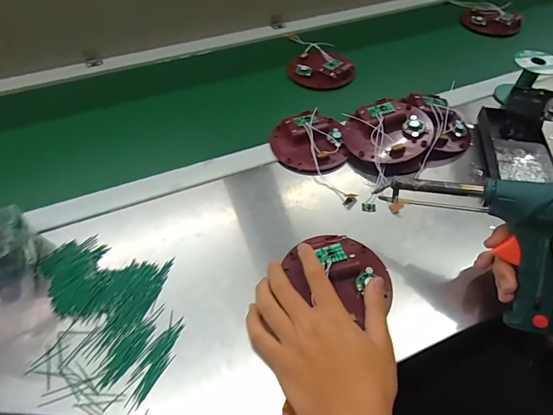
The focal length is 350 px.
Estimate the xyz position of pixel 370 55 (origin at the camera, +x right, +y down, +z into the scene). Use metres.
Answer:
(0.208, -0.334, 0.774)

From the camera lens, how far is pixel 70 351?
349mm

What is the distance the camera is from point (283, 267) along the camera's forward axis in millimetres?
402

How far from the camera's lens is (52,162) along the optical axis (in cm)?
56.6

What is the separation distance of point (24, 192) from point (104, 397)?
1.270ft

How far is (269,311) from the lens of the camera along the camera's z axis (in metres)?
0.339

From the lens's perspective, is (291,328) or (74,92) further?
(74,92)

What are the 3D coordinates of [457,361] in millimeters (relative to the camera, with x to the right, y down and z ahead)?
(258, 220, 502)

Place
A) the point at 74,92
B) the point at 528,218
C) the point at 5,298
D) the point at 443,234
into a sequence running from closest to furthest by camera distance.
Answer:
the point at 528,218 → the point at 5,298 → the point at 443,234 → the point at 74,92

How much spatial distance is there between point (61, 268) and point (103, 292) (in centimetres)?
6.1

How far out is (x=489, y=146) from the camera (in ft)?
1.657

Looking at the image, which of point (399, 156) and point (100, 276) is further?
point (399, 156)

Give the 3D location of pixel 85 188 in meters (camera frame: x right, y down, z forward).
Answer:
(-0.314, -0.031, 0.579)

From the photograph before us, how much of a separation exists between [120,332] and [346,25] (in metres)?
0.769

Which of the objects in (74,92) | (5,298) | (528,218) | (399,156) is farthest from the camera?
(74,92)

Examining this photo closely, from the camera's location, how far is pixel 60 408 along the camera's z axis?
31.7cm

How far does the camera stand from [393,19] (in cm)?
83.8

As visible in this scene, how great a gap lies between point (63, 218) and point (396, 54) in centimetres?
71.7

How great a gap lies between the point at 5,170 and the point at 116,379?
40.6 centimetres

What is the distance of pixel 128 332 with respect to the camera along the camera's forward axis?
35.9cm

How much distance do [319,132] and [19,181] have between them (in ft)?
1.554

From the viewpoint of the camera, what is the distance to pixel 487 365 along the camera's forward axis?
1.632ft

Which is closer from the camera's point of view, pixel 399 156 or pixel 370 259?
pixel 370 259
